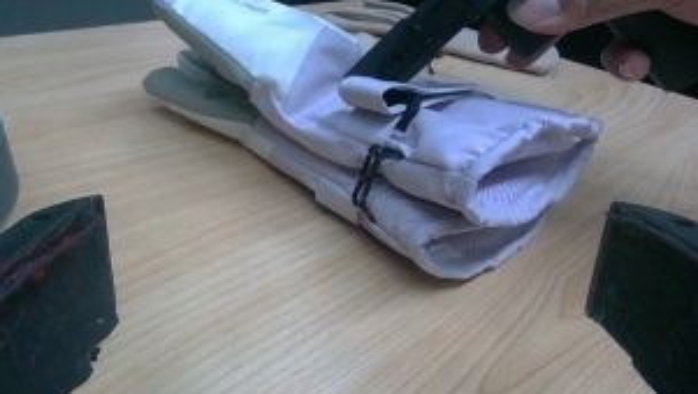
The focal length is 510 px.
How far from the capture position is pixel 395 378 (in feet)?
0.561

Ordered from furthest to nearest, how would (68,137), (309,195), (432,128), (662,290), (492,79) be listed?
1. (492,79)
2. (68,137)
3. (309,195)
4. (432,128)
5. (662,290)

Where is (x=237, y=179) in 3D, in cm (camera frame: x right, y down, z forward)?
(-6.0, -0.9, 26.5)

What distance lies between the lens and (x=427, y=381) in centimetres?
17.2

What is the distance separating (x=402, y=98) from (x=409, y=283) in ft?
0.269

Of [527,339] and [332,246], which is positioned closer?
[527,339]

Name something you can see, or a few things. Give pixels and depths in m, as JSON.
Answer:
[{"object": "glove", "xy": [323, 73], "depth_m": 0.255}]

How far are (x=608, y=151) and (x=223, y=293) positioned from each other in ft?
0.922

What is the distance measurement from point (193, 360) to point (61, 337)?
10.4 cm

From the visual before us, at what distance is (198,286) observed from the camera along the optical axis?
195 mm

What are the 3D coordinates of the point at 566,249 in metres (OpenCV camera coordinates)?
(0.103, 0.025, 0.250)

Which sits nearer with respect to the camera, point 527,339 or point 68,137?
point 527,339

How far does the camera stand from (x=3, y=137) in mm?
98

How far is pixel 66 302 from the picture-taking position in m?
0.069

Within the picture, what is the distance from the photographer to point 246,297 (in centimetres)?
19.3

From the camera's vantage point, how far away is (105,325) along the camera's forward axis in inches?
3.21

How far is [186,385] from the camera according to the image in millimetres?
156

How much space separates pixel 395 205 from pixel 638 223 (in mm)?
135
